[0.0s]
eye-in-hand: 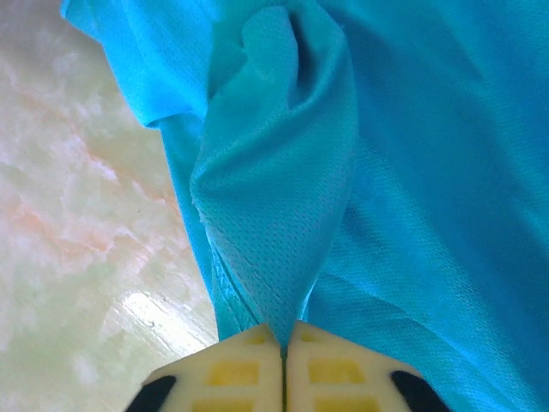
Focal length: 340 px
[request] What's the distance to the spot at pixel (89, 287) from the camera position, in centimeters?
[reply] 16.2 cm.
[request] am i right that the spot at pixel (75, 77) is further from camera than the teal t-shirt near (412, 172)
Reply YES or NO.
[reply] YES.
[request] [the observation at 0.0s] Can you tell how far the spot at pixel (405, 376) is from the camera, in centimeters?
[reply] 6.2 cm.
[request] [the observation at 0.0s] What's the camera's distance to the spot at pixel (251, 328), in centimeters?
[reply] 8.5 cm.
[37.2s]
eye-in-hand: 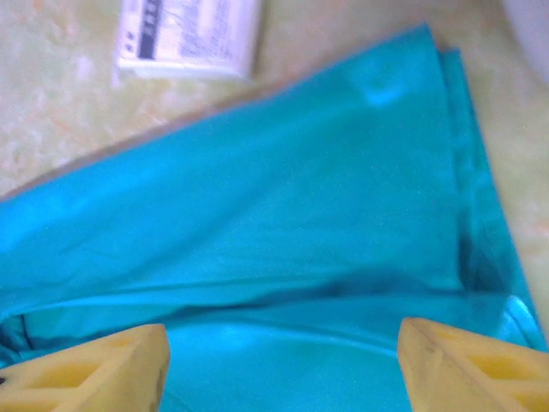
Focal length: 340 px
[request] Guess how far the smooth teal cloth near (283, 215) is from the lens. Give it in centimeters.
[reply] 20.3 cm.
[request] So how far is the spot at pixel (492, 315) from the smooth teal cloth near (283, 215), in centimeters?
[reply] 11.8 cm.
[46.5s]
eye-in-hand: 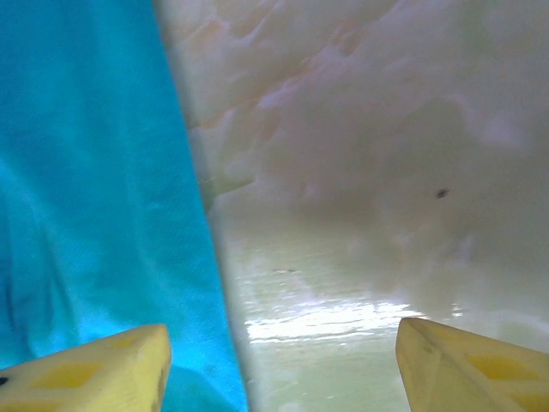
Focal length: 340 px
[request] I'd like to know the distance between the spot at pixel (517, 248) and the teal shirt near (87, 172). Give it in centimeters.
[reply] 16.9 cm.
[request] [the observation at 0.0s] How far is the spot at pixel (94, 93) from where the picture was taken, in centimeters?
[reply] 17.1 cm.
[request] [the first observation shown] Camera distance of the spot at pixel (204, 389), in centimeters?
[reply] 6.0 cm.
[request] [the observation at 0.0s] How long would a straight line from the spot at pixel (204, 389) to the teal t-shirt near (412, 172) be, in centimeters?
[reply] 11.2 cm.
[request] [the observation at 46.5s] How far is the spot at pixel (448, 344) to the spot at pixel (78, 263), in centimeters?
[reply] 15.3 cm.
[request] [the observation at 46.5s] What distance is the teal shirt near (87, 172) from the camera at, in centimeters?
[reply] 14.6 cm.
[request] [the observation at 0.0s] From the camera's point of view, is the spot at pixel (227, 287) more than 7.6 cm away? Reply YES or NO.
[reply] YES.
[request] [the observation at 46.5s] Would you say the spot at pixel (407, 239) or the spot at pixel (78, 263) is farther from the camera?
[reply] The spot at pixel (78, 263).
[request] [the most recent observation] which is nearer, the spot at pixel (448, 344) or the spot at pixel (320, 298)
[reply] The spot at pixel (448, 344).
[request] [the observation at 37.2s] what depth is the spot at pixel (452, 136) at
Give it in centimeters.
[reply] 16.7 cm.
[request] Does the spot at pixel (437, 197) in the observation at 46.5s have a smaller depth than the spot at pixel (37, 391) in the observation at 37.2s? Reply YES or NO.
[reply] NO.
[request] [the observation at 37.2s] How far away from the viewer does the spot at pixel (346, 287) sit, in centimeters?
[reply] 18.9 cm.
